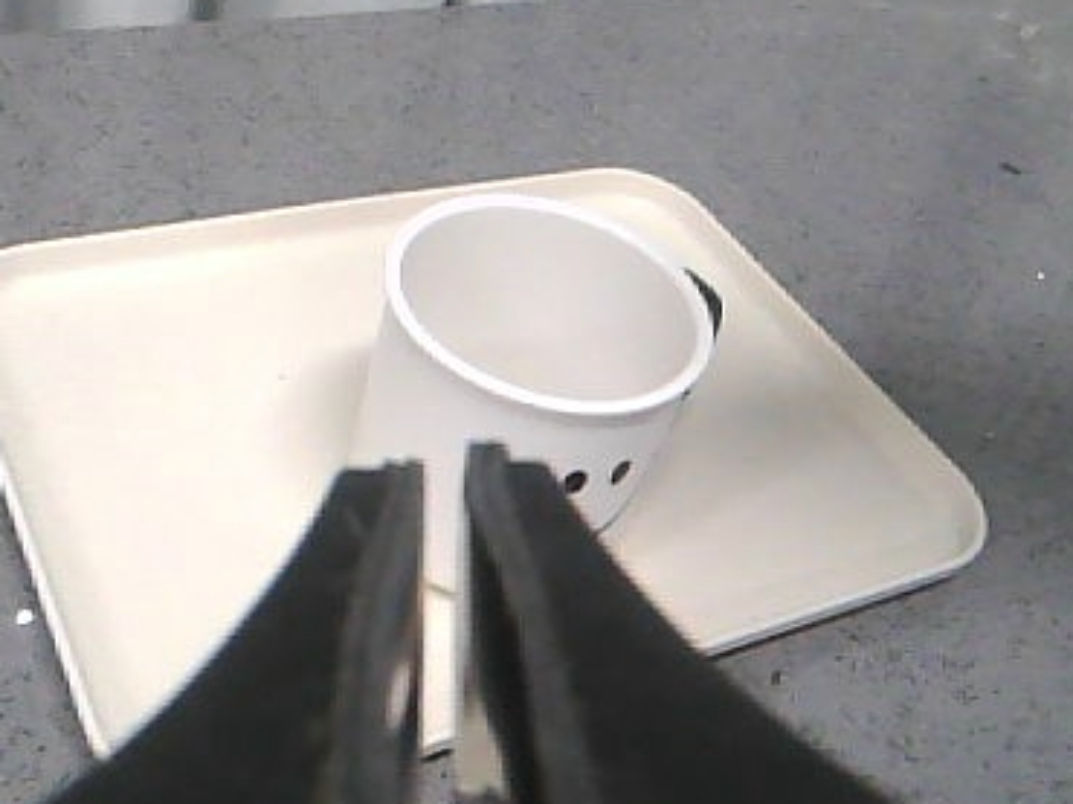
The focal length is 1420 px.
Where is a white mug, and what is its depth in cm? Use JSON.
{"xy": [540, 332], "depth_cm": 43.8}
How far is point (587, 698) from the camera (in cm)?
7.9
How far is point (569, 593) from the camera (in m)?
0.093
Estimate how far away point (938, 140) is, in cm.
71.0
